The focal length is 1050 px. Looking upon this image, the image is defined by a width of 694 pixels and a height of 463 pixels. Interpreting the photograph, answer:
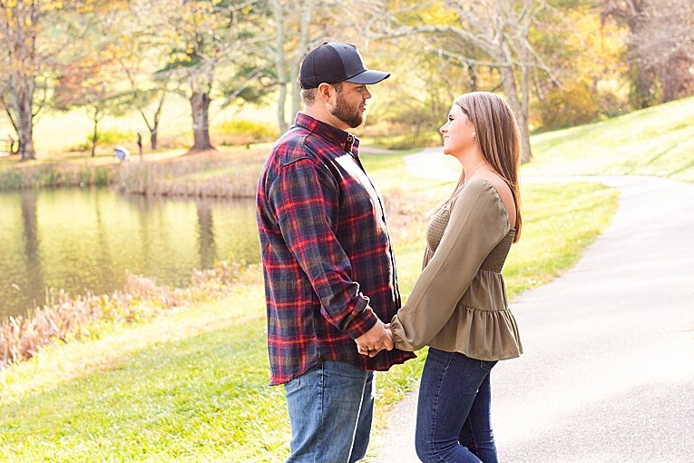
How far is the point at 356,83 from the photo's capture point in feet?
13.8

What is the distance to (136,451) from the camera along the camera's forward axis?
285 inches

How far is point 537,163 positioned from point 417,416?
26456 millimetres

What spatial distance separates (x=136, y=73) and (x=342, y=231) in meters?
42.4

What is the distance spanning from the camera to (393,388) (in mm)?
7755

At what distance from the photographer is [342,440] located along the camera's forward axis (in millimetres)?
4245

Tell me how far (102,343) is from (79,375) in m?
2.17

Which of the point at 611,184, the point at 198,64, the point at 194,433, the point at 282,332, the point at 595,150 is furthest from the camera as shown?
the point at 198,64

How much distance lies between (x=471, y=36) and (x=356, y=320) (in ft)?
77.4

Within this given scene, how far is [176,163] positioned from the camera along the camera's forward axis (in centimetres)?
3578

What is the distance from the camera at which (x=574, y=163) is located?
29037 mm

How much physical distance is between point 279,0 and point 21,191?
11.0 meters

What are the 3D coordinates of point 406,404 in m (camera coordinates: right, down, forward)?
(0.42, 1.21, 7.38)

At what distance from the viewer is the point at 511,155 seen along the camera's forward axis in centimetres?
433

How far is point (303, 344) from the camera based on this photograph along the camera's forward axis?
13.6 feet

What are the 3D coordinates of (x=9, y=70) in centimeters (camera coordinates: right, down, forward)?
(-1275, -611, 4016)

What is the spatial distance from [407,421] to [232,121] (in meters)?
42.1

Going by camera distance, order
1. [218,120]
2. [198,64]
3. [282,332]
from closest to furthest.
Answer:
[282,332], [198,64], [218,120]

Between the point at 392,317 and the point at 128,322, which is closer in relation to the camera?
the point at 392,317

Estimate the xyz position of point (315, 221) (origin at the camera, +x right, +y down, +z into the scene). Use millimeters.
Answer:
(-120, -41, 4013)

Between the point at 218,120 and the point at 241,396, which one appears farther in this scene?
the point at 218,120

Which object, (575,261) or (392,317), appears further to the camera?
(575,261)

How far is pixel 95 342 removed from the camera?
13180mm
